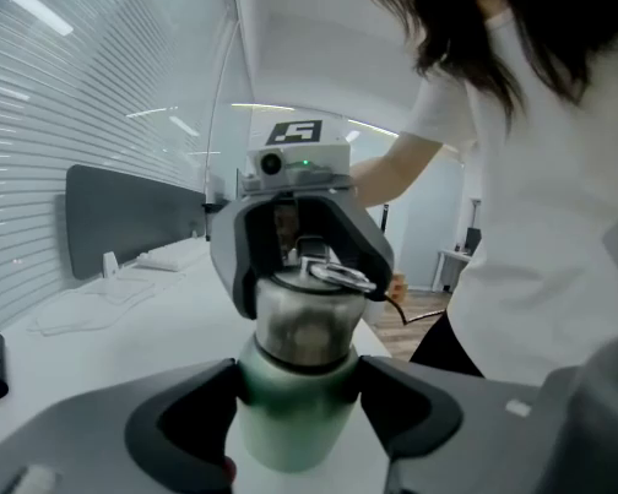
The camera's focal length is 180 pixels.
what is distance of the spot at (178, 314) to the camera
In centimetres, please. Just the number.
Answer: 23.3
Of the bottle located at (292, 432) and the spot at (433, 288), which one is farther from the camera?
Answer: spot at (433, 288)
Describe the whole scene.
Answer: In a bright office, one gripper grasps the metallic top of a pale green bottle while the jaws in the foreground hold its body. A person with long dark hair and a white T-shirt stands on the right, reaching behind the far gripper. A long white desk with a dark grey divider runs along a glass wall with blinds on the left.
Measure the spot at (178, 314) to the bottle located at (292, 432), straight line. In centimetres, please. Just the number.
Answer: 25.3
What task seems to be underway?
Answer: Opening or closing a bottle with two grippers.
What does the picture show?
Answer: Two grippers hold a pale green bottle with a metallic top over a white desk, with a person in a white shirt standing alongside.
Between the spot at (323, 422) and the spot at (397, 278), how far is it, in centimetres? Just the number.
Answer: 240.4
